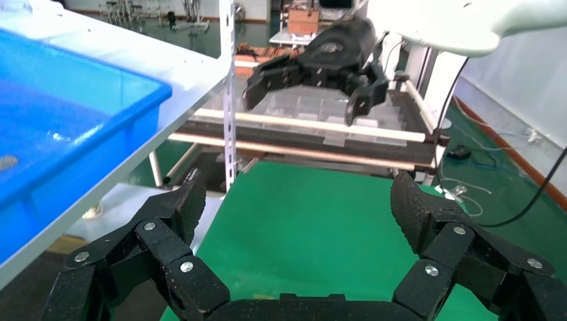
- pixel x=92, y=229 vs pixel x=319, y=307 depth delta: 673 millimetres.
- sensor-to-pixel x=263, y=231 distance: 625 millimetres.
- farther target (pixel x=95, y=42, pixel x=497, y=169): Pixel x=497, y=169.
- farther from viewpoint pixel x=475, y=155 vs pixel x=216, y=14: Pixel x=216, y=14.
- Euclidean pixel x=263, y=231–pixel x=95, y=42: 453 millimetres.
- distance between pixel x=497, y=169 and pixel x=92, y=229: 2789 millimetres.
